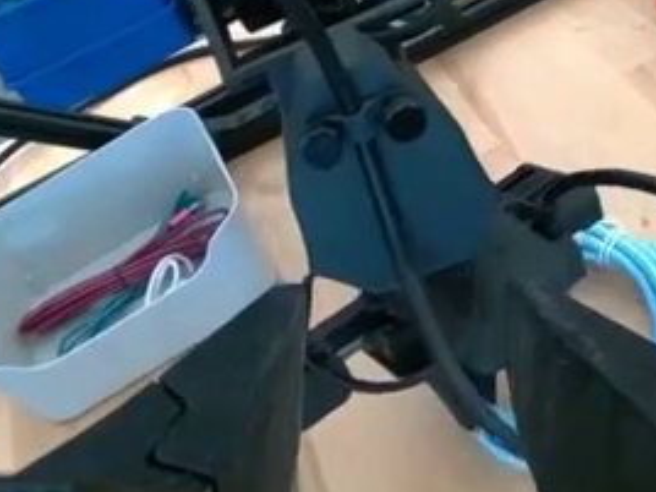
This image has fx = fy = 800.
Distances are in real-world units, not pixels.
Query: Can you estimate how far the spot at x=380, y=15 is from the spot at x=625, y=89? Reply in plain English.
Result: I get 304 mm.
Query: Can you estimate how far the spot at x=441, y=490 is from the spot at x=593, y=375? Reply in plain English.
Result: I get 344 mm.
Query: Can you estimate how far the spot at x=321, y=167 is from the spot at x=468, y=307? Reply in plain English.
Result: I get 94 mm.
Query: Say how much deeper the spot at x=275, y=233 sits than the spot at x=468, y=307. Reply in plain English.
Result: About 252 mm.
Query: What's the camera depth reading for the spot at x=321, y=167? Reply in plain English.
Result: It's roughly 241 mm from the lens.
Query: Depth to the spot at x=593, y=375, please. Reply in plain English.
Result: That's 78 mm.
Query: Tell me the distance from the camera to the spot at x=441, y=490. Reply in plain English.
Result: Roughly 404 mm.
